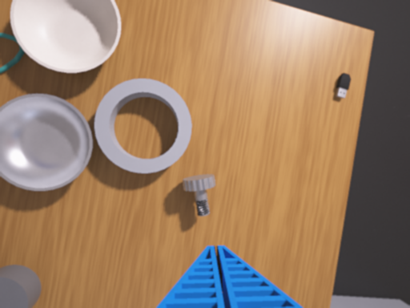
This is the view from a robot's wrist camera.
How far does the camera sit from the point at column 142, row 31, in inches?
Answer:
~10.8 inches
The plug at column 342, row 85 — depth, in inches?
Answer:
~12.3 inches
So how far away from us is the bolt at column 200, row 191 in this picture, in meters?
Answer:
~0.263 meters
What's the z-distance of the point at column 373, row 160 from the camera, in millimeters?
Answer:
~1216 millimeters
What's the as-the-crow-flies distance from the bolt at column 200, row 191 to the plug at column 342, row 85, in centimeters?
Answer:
~24.5 centimeters
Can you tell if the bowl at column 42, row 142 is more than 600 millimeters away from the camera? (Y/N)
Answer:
N
